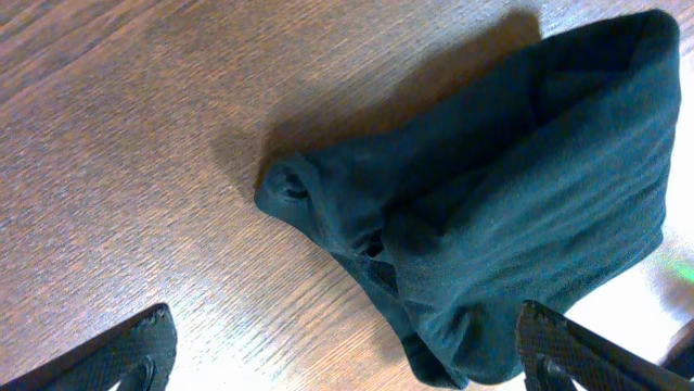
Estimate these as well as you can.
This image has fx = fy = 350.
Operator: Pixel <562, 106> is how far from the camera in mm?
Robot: 161mm, roughly.
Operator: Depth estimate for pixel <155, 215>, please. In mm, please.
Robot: It's 149mm away.
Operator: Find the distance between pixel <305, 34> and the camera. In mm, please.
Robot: 145mm from the camera.
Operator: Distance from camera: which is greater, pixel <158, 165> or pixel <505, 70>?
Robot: Pixel <505, 70>.
